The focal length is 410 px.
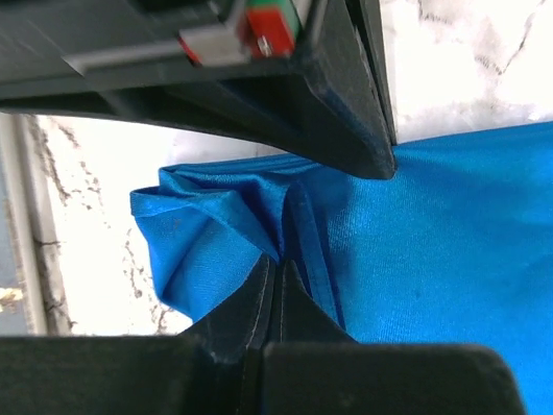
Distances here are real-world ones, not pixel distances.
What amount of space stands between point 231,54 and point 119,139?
12.6cm

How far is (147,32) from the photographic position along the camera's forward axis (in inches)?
2.48

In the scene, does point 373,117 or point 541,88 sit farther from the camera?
point 541,88

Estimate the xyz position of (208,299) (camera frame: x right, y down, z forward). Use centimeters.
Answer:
(-2.9, 3.9, 17.5)

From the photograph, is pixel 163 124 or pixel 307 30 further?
pixel 163 124

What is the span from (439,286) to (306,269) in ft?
0.170

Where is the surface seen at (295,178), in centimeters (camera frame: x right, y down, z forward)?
(0.7, -1.1, 15.5)

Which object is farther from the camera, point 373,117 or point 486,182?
point 486,182

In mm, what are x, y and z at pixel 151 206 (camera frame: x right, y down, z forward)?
(-48, 0, 161)

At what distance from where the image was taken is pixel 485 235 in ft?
0.475

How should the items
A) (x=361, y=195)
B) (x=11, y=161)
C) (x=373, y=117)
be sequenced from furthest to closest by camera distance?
(x=11, y=161) → (x=361, y=195) → (x=373, y=117)

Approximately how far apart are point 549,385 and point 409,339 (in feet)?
0.179

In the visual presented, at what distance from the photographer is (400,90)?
14.4 centimetres

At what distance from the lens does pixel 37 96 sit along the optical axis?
109 mm

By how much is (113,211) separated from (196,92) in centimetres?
9.3

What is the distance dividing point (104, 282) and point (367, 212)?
125mm

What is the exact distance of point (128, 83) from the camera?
0.080 metres

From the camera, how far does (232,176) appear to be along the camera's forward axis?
158mm

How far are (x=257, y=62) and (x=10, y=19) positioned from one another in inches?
1.54

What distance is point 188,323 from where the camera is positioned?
18.4 centimetres

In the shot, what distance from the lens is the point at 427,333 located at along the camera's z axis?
0.517 feet

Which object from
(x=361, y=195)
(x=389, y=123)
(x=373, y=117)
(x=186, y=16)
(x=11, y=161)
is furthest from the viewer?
(x=11, y=161)

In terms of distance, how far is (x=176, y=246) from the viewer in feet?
0.561
